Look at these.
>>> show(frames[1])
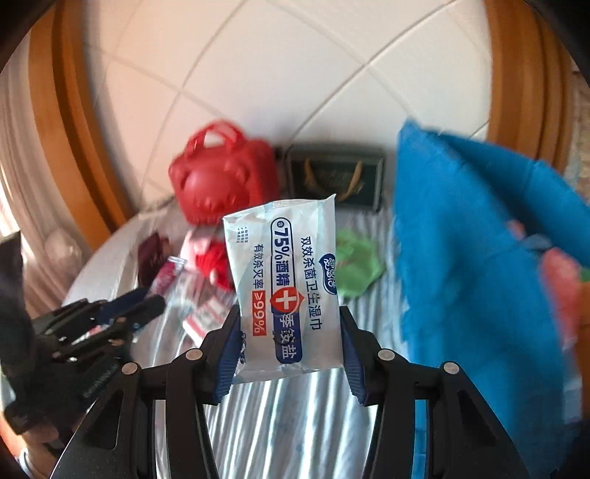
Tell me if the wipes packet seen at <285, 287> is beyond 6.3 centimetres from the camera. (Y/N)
Y
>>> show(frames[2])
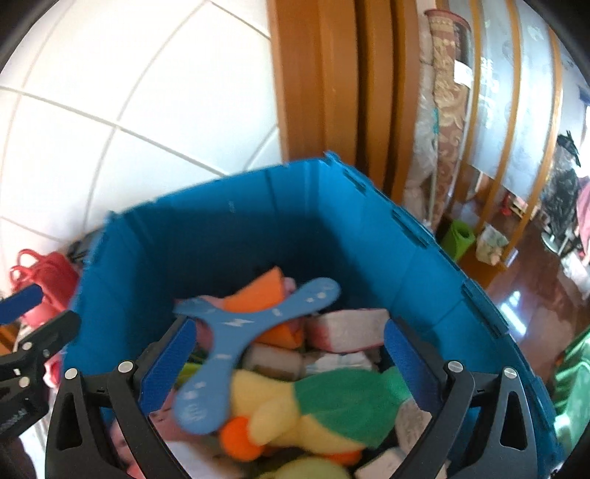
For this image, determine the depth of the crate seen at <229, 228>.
The depth is 39.2 centimetres.
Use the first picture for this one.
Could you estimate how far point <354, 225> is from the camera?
I'd say 59.4 centimetres.
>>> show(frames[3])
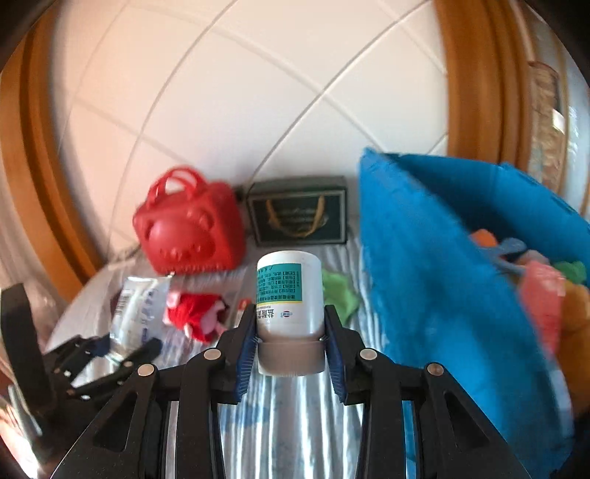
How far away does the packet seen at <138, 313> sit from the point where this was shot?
I'd estimate 17.2 centimetres.
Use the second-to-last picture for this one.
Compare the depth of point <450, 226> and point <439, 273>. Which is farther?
Point <450, 226>, by depth.
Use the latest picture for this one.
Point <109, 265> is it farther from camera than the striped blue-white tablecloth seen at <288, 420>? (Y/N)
Y
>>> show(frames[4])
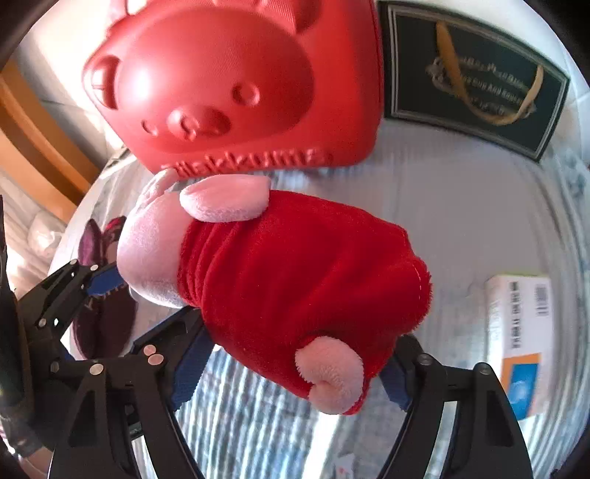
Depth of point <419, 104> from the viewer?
Roughly 21.0 centimetres from the viewpoint.
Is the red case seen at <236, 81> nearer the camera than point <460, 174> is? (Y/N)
Y
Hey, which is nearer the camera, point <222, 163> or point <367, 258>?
That would be point <367, 258>.
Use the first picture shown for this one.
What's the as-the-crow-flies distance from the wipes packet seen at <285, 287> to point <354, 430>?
approx 29.3 centimetres
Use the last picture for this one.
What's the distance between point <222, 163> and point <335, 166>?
~11.4 centimetres
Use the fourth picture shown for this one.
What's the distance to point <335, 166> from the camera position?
20.9 centimetres, roughly.
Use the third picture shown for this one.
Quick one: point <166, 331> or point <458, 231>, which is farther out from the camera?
The farther one is point <166, 331>.
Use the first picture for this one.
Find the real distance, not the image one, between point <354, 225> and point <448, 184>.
The distance is about 41.6 centimetres.
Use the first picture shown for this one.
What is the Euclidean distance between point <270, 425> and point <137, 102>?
Best guess: 102.9 centimetres.
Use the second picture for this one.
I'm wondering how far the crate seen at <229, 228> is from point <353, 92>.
Just about 47.6 centimetres.
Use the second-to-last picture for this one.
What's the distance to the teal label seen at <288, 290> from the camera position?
10.1 centimetres, roughly.
